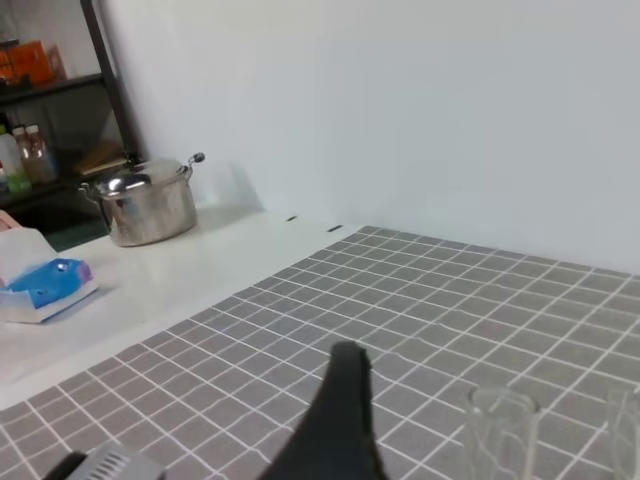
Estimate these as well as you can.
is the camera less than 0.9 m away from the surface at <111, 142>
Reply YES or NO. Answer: NO
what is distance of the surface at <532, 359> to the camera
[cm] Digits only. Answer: 61.2
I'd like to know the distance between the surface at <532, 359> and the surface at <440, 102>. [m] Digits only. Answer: 0.414
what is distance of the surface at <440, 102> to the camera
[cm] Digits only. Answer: 86.9
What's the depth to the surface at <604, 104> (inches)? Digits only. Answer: 27.2
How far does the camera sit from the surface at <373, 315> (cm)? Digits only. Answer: 76.3
